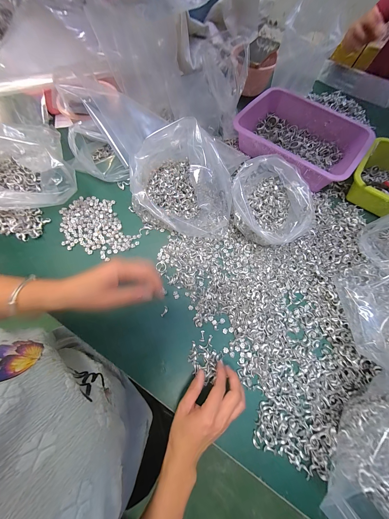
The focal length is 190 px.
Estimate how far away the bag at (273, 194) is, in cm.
37.8
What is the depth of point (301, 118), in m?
0.465
